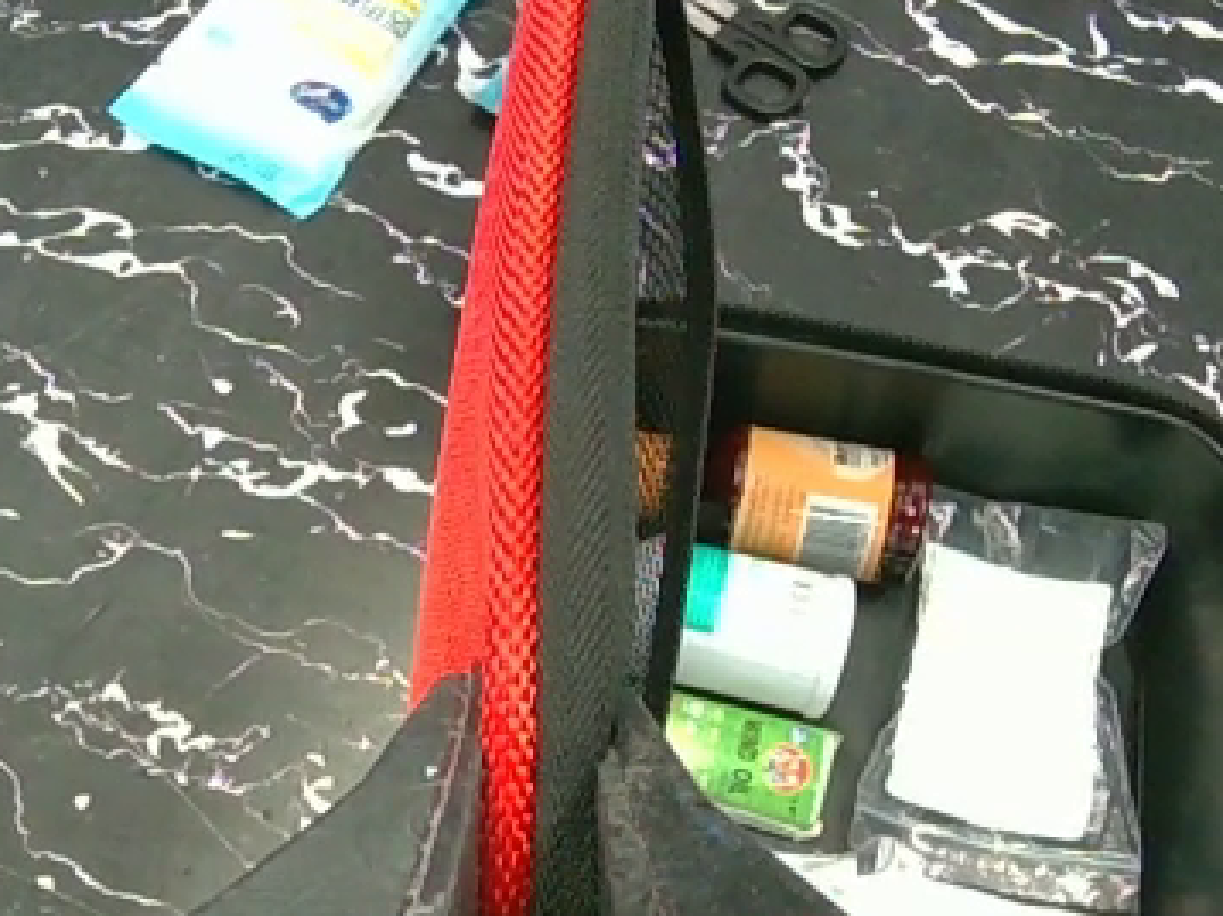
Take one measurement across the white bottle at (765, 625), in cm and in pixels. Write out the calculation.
True span: about 4.4 cm
Endpoints: (747, 703), (779, 566)
Span in the image = sqrt((779 - 747)^2 + (703 - 566)^2) = 141 px
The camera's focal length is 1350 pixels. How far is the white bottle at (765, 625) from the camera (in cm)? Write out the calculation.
Distance = focal length * true span / span in the image = 1350 * 4.4 / 141 = 42.1 cm
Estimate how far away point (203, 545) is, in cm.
46.4
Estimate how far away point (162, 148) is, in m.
0.528
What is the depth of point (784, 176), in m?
0.535
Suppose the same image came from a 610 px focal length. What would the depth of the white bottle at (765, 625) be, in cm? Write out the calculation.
Distance = focal length * true span / span in the image = 610 * 4.4 / 141 = 19.0 cm
